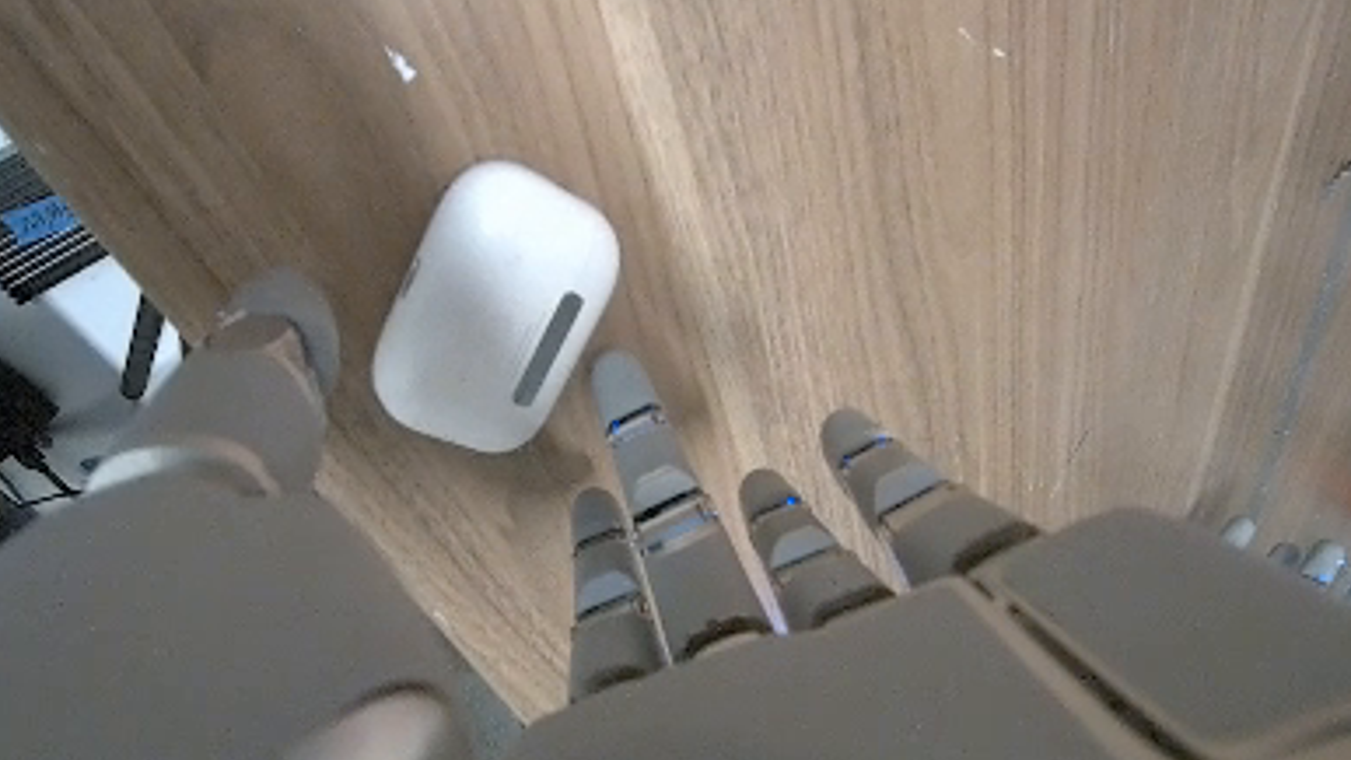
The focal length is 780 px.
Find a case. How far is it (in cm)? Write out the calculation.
Pixel: (495, 306)
Endpoints: (439, 439), (554, 184)
Size in pixels = sqrt((554 - 439)^2 + (439 - 184)^2) = 280 px
Real size ≈ 5.7 cm
Depth = focal length * real size / size in pixels = 780 * 5.7 / 280 = 15.9 cm
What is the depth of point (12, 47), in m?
0.124
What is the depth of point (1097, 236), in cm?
30.0
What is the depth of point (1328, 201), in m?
0.383
